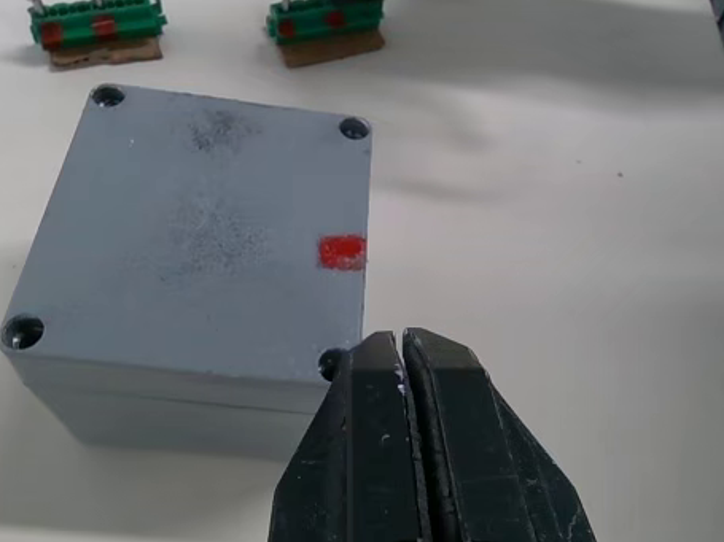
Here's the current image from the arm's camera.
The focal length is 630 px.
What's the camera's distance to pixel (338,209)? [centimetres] About 14.3 centimetres
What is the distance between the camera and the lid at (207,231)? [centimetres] About 13.4 centimetres
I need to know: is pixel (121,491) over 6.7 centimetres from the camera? Yep
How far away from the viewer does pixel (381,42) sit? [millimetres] About 263 millimetres
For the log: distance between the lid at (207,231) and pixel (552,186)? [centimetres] About 15.1 centimetres
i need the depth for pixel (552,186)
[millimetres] About 240 millimetres
